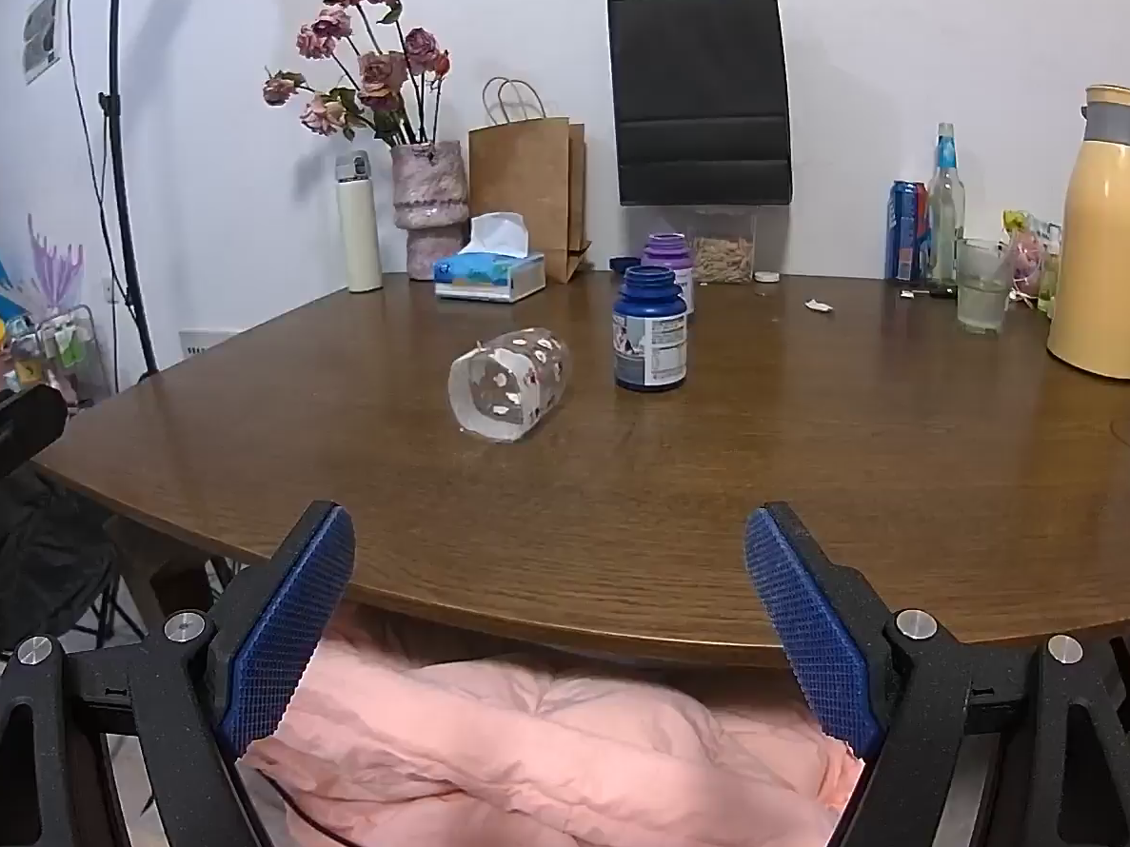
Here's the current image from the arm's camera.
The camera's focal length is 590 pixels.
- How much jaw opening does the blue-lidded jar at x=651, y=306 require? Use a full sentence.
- To grasp the blue-lidded jar at x=651, y=306, the gripper must open about 5.9 cm.
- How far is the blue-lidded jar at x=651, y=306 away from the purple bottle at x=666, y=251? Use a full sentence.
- Measured point to point, the blue-lidded jar at x=651, y=306 and the purple bottle at x=666, y=251 are 20.3 cm apart.
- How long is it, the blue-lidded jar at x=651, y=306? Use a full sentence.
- Along its longest axis, the blue-lidded jar at x=651, y=306 measures 10.2 cm.
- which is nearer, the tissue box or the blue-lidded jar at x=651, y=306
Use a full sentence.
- Of the tissue box and the blue-lidded jar at x=651, y=306, the camera is closer to the blue-lidded jar.
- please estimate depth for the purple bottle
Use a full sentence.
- The camera depth at the purple bottle is 64.4 cm.
